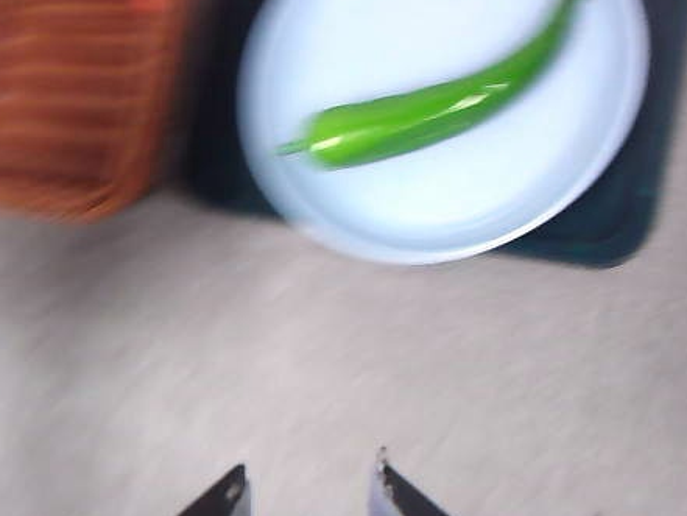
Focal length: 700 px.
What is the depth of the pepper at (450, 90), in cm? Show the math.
Real size: about 14.5 cm
Endpoints: (316, 161), (567, 29)
Size in the image = sqrt((567 - 316)^2 + (161 - 29)^2) = 284 px
Depth = focal length * real size / size in the image = 700 * 14.5 / 284 = 35.7 cm
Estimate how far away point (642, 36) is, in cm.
36.0
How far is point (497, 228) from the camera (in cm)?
35.6
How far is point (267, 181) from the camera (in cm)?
42.2
